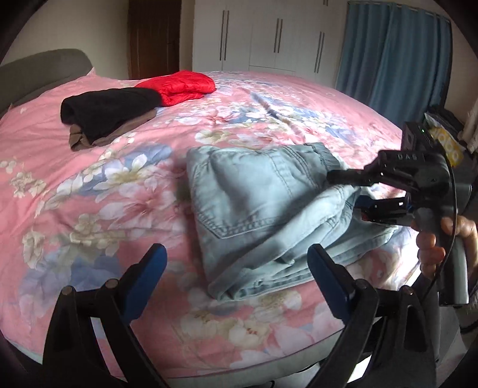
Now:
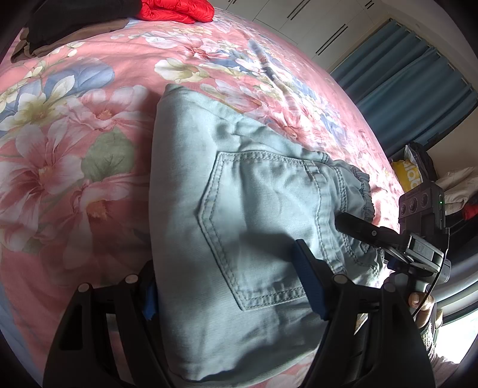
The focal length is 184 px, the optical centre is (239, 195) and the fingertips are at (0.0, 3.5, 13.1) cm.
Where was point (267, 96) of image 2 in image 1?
[276, 132]
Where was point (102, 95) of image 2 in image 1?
[171, 161]
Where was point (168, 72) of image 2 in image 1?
[205, 139]
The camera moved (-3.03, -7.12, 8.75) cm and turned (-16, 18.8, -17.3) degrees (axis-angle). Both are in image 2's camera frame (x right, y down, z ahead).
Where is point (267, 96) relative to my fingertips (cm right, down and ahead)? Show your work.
Same point in image 1: (276, 132)
Lens distortion: large, but it mostly cancels out here
Without the rotation = (276, 132) rotated by (16, -18.8, 17.3) degrees = (244, 77)
Parallax in x = 244 − 267 = -23 px
Pixels from centre = 244 − 239 = 5 px
Depth = (focal length × move right − pixels from centre × move ahead) / parallax = (184 × (-3.03) − 5 × 8.75) / (-23) = (-557.52 − 43.75) / (-23) = -601.27 / (-23) = 26.1 cm
Right of the camera ≈ 4.5 cm
Down from the camera ≈ -15.7 cm
From the fingertips = (right, down, depth) − fingertips = (4.5, -15.7, 26.1) − (0.0, 3.5, 13.1) = (4.5, -19.2, 13.0) cm
Between the fingers? no
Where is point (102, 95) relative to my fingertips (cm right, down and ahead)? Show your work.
Same point in image 1: (171, 161)
Lens distortion: too large to triangulate
Depth ≈ 11.5 cm
Right of the camera ≈ -12.6 cm
Down from the camera ≈ -9.2 cm
From the fingertips = (right, down, depth) − fingertips = (-12.6, -9.2, 11.5) − (0.0, 3.5, 13.1) = (-12.6, -12.7, -1.6) cm
Between the fingers? no
